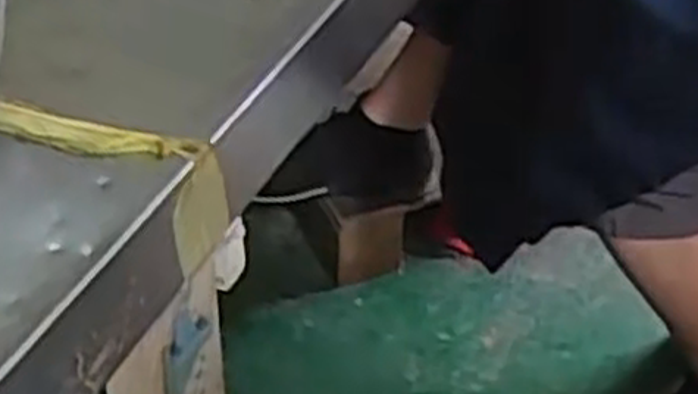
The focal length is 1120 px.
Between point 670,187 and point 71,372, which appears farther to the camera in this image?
point 670,187

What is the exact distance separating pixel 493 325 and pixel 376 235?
187mm

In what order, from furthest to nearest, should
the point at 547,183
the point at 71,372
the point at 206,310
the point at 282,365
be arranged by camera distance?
the point at 282,365, the point at 547,183, the point at 206,310, the point at 71,372

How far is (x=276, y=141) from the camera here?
3.385 ft

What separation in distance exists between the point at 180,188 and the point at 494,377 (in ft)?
2.97

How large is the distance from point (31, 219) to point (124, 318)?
0.06 m

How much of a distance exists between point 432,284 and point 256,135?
483 mm

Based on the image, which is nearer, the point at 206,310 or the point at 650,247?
the point at 206,310

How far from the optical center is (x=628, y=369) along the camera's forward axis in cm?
134.6

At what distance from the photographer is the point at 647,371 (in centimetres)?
134.0

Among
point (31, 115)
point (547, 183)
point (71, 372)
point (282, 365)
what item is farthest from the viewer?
point (282, 365)

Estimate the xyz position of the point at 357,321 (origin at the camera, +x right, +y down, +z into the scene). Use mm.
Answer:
(11, 154, 1398)

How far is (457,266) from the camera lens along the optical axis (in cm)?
144.7

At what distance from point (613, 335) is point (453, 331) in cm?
20.0

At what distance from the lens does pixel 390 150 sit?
1.35 metres

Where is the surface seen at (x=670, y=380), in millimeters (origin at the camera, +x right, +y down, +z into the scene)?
(372, 211, 1311)

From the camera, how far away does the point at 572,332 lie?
1393mm

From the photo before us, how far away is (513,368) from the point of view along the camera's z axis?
52.46 inches

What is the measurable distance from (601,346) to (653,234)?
1.219ft

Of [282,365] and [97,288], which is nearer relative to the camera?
[97,288]

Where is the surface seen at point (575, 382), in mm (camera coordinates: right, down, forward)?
(264, 217, 1321)

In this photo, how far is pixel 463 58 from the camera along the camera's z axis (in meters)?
1.15

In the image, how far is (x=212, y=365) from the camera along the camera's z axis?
35.39 inches
